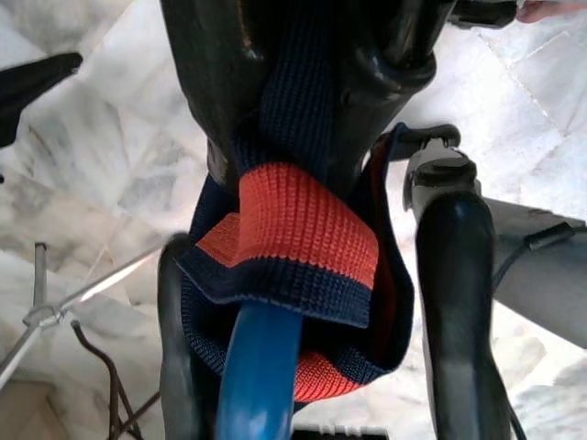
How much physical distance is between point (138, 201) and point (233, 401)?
93.8 cm

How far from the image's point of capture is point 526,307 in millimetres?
255

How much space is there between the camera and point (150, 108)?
31.79 inches

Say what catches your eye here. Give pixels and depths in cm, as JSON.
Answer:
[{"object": "collar", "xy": [304, 230], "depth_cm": 5.7}]

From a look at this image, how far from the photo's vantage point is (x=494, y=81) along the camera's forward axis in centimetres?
70.3

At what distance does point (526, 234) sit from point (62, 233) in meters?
1.050

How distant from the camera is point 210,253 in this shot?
7.0 centimetres

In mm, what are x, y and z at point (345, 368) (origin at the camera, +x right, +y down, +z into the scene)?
(12, 32, 83)

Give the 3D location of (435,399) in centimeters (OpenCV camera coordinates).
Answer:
(4.2, 5.0, 10.7)

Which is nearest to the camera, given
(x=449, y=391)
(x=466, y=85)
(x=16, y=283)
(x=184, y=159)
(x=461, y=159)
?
(x=449, y=391)

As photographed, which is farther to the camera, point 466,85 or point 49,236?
point 49,236

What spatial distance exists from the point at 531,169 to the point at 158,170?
841 millimetres

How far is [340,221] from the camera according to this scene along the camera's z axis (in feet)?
0.191

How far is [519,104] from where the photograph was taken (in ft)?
2.367

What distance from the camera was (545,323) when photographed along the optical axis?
245mm

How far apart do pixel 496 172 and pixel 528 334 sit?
533 millimetres

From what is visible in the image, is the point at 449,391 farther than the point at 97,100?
No

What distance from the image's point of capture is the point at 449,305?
0.328 ft
